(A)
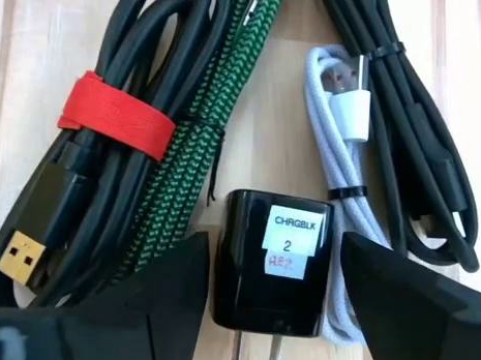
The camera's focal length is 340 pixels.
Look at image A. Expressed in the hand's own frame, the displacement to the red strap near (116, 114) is 4.7 centimeters to the left, 4.3 centimeters up and 0.0 centimeters back.
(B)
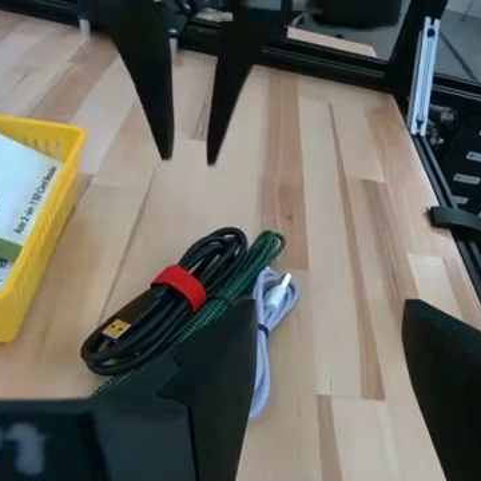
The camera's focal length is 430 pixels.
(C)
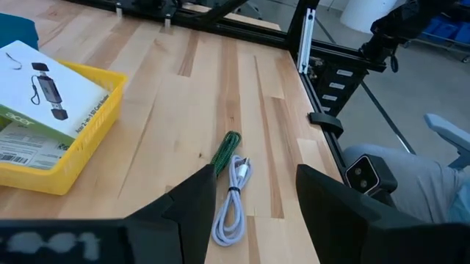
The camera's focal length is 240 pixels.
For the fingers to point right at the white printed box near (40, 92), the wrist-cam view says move up.
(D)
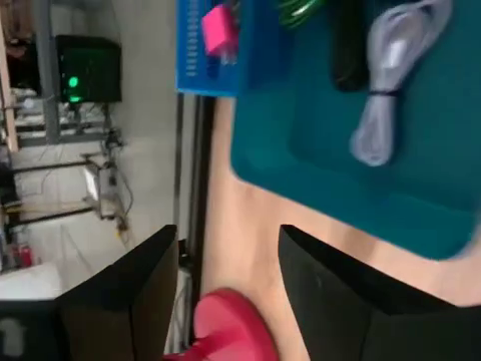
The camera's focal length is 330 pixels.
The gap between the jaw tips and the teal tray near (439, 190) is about 18.8 centimeters.
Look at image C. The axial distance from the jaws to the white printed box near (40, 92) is 13.8 centimeters.
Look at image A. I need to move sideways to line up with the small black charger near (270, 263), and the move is 0.4 centimeters to the left.
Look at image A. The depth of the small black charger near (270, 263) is 9.1 centimeters.
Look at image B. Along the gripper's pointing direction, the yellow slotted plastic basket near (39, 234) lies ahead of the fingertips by 11.9 centimeters.
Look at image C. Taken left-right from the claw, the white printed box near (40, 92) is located 20.7 centimeters to the left.
